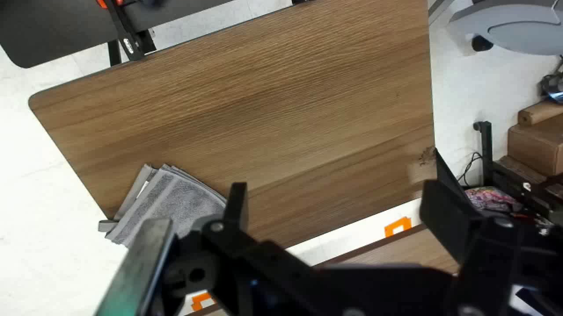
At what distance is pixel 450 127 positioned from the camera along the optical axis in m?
1.53

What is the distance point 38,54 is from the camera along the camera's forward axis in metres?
0.44

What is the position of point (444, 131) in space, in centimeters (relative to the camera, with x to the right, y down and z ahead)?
(76.4, -13.6, 153.2)

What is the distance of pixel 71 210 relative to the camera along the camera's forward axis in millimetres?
1233

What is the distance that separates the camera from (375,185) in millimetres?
650

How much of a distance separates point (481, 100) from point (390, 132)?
46.10 inches

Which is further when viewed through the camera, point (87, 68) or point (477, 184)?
point (477, 184)

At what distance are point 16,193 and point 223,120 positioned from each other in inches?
42.37

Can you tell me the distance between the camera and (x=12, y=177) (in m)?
1.13

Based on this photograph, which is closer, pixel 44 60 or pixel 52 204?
pixel 44 60

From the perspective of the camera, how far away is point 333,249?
1639 millimetres

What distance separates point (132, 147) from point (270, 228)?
0.29 m

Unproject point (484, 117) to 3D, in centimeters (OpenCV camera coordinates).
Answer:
(96.5, -20.2, 154.8)

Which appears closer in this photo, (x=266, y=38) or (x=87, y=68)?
(x=266, y=38)

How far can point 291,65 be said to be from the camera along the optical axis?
512 millimetres

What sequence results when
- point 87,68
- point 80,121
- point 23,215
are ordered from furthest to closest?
point 23,215 → point 87,68 → point 80,121

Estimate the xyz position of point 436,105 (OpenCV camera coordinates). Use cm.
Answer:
(69.5, -24.7, 146.1)

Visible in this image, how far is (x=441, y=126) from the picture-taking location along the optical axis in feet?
4.98

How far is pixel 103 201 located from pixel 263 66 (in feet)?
1.15

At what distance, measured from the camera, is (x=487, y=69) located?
142.9cm

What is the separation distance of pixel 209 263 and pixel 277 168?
47.7 centimetres

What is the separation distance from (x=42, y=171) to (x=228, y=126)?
3.226 feet

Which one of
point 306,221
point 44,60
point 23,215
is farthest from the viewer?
point 23,215
